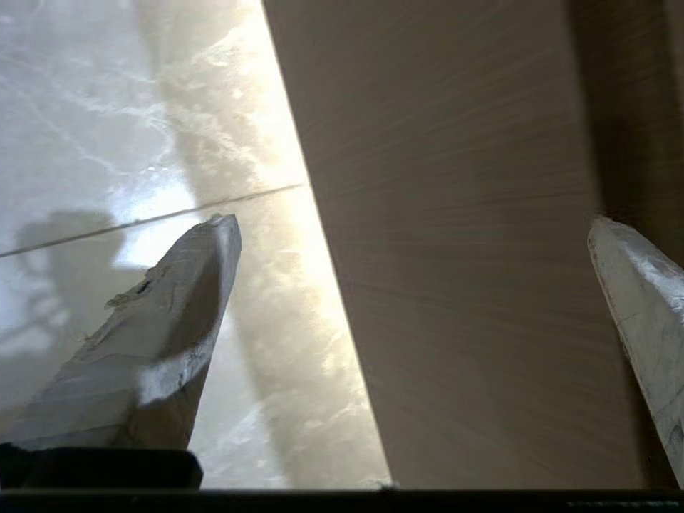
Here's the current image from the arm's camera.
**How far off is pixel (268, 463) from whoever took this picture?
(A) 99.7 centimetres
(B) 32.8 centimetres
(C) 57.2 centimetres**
C

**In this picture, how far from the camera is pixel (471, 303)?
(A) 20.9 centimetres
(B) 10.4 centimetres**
A

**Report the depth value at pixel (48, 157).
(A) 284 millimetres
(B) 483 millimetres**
B

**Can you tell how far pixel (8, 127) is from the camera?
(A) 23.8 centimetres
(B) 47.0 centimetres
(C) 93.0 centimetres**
B

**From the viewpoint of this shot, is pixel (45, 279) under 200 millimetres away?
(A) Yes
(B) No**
B

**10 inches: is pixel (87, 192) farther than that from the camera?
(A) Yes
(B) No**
A

